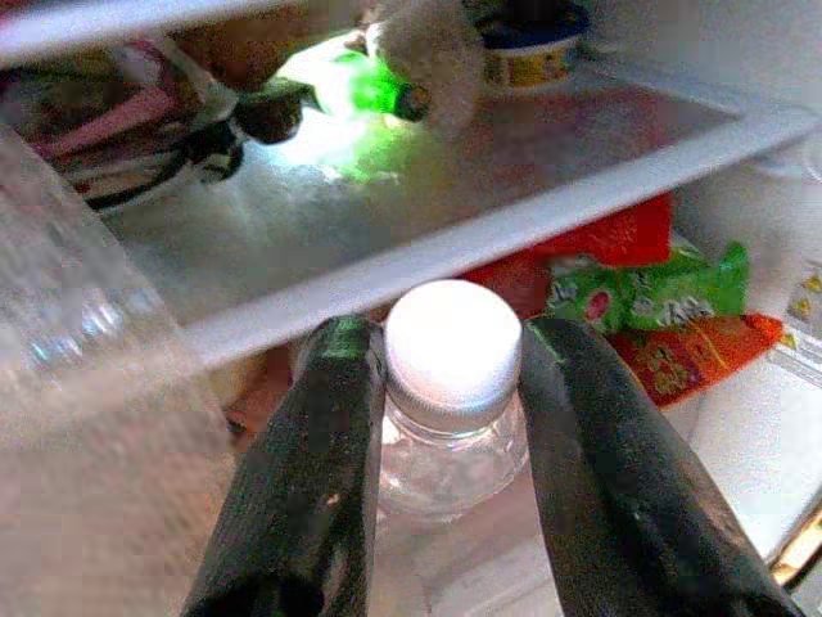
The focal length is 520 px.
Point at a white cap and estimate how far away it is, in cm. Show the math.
Pixel: (452, 333)
Endpoints: (453, 280), (453, 431)
Span in the image = 431 − 280 = 151 px
True span ≈ 2.8 cm
Distance from the camera = focal length × true span ÷ span in the image = 520 × 2.8 ÷ 151 = 9.6 cm
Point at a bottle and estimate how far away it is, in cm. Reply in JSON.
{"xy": [446, 478], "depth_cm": 11.5}
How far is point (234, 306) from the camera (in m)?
0.296
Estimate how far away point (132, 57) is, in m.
0.411
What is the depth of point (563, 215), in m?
0.309
